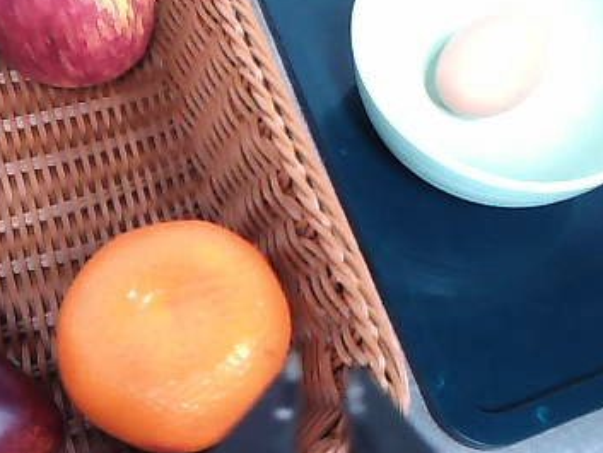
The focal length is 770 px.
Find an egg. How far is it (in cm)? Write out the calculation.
Position in the image: (491, 62)
Endpoints: (436, 64), (542, 64)
Size in pixels = 542 − 436 = 106 px
Actual size ≈ 4.9 cm
Distance from the camera = focal length × actual size / size in pixels = 770 × 4.9 / 106 = 35.6 cm
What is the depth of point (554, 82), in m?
0.37
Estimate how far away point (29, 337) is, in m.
0.29
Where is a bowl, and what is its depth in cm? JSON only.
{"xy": [598, 113], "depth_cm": 34.8}
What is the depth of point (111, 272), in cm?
25.0
